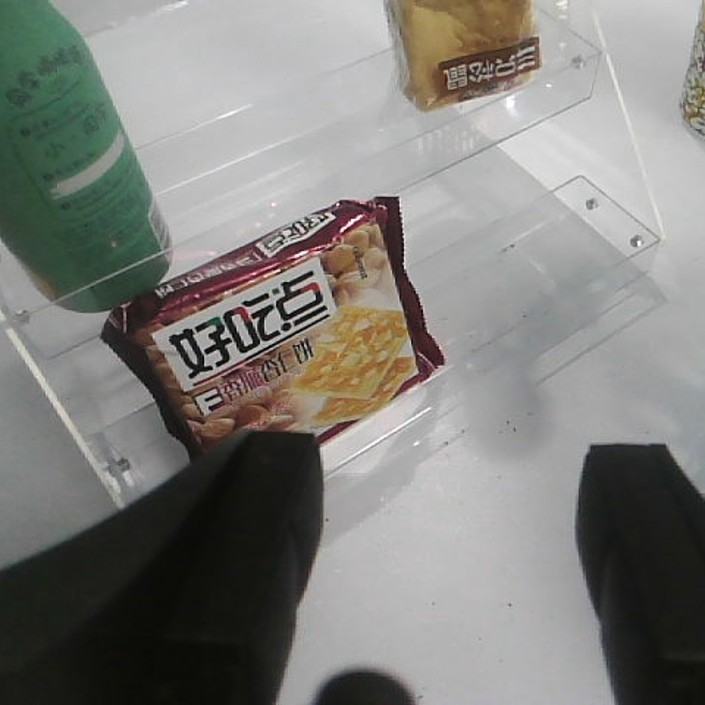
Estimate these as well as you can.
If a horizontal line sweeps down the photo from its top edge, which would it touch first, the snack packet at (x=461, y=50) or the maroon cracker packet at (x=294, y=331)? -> The snack packet.
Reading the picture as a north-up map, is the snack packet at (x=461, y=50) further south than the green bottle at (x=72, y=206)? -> No.
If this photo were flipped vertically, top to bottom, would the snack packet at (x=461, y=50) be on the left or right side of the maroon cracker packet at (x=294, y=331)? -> Right.
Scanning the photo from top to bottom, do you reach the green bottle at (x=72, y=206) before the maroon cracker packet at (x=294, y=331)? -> Yes.
